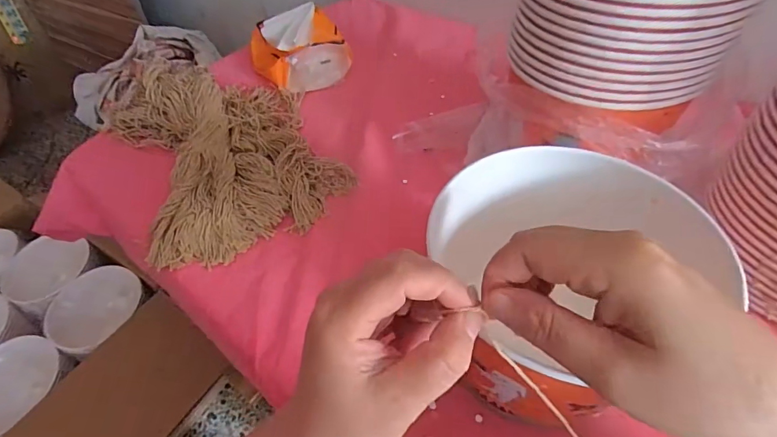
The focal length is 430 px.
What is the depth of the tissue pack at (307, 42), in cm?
61.5
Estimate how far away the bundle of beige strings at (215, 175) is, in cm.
51.2
